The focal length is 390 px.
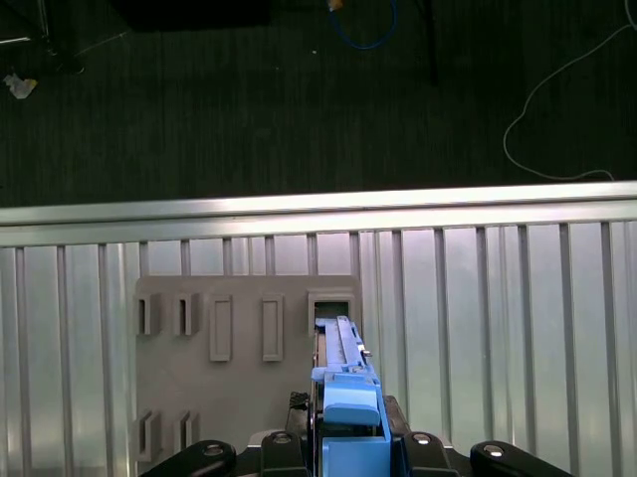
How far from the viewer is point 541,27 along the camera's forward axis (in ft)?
3.959

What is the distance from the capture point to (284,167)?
1.171 m

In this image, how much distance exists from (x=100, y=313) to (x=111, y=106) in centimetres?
102.0

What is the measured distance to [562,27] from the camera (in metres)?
1.208

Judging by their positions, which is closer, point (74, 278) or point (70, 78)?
point (74, 278)

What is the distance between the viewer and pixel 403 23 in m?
1.188

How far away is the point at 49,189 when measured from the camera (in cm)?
116.9

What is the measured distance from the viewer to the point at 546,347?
0.370 m

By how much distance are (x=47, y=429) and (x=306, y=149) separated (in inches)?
37.46

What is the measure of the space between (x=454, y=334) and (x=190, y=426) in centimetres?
25.3

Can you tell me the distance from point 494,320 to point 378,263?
122 mm

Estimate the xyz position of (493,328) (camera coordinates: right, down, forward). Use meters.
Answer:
(0.165, 0.080, 0.370)

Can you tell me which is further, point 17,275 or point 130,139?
point 130,139

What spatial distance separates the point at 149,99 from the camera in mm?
1169

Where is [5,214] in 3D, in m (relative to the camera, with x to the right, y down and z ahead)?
(-0.295, -0.028, 0.367)

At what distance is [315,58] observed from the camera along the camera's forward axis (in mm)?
1178

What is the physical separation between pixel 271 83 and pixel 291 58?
99mm

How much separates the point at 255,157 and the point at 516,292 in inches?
36.75

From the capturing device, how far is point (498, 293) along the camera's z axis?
37.0 centimetres

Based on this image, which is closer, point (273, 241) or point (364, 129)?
point (273, 241)

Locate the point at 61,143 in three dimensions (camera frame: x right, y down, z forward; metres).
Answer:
(-0.775, -0.301, 1.171)
